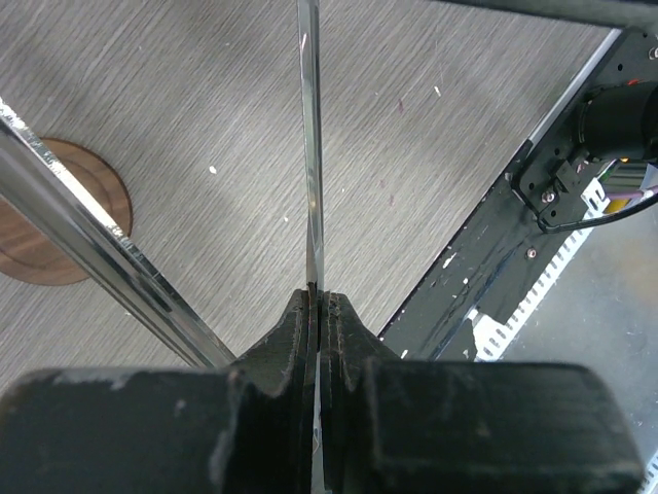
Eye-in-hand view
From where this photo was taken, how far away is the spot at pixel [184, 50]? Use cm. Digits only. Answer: 25.4
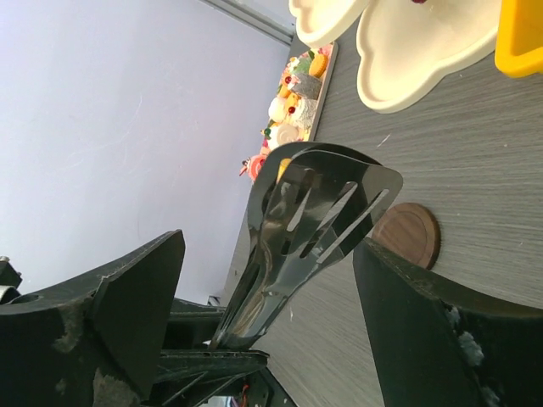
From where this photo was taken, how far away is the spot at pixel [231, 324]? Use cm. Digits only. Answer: 19.7
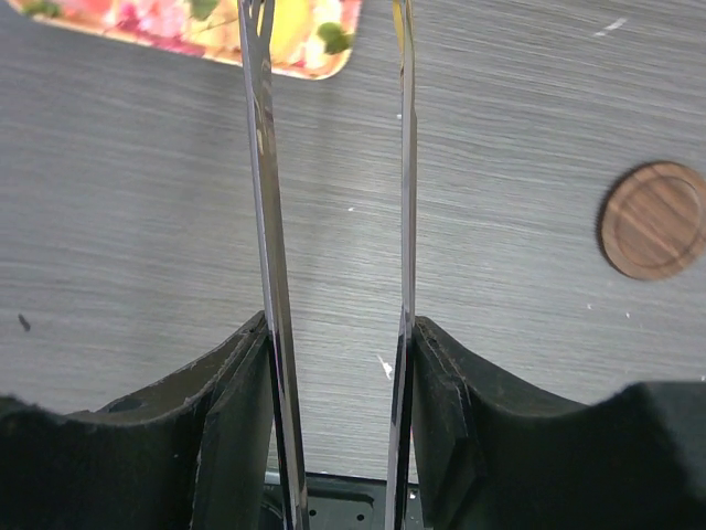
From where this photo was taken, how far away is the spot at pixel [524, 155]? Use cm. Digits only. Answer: 31.3
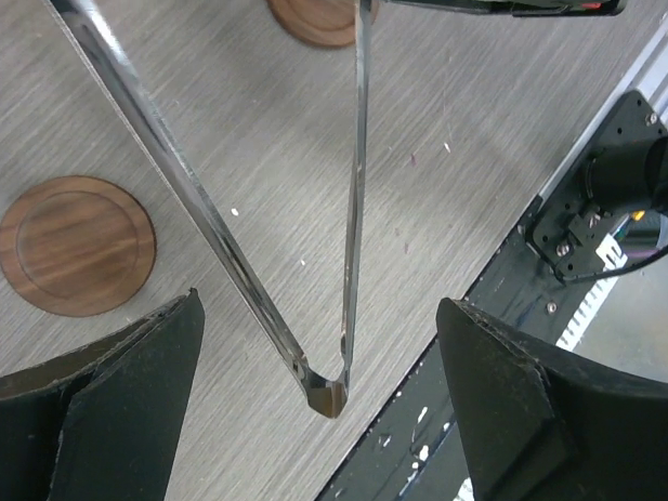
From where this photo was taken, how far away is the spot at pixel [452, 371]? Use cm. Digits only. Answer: 13.4
